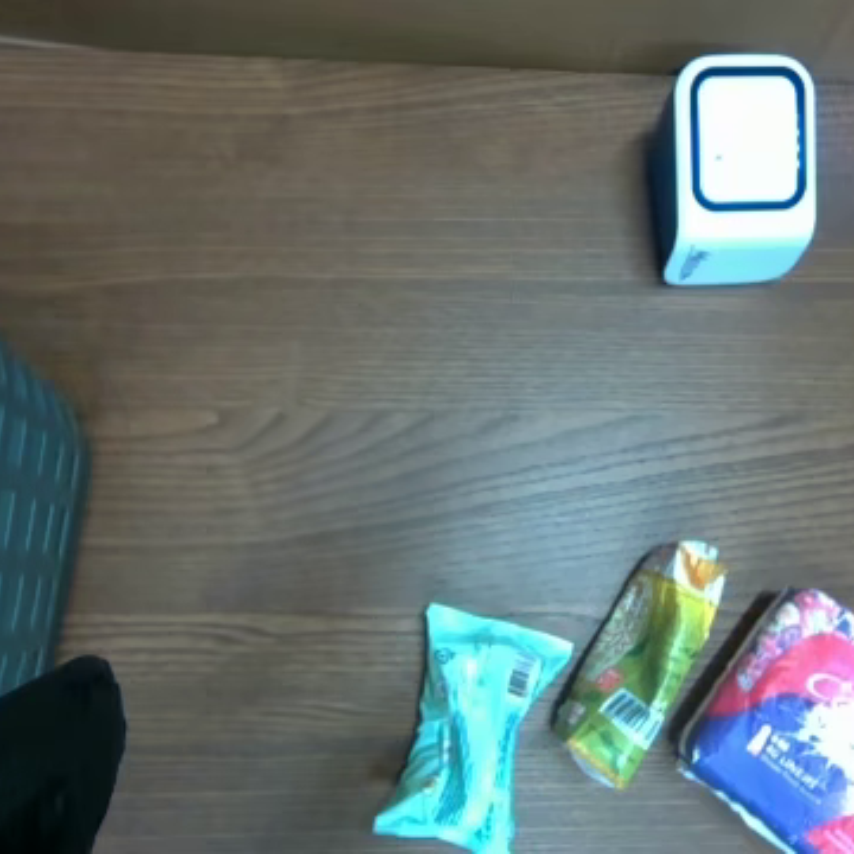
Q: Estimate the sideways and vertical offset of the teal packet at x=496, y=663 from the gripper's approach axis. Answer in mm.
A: Left: 10 millimeters, down: 235 millimeters
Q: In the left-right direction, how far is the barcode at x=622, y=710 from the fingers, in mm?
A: Right: 57 millimeters
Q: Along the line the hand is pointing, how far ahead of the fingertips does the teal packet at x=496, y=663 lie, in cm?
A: 26.0 centimeters
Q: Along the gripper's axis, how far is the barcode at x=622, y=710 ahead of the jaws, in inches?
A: 9.0 inches
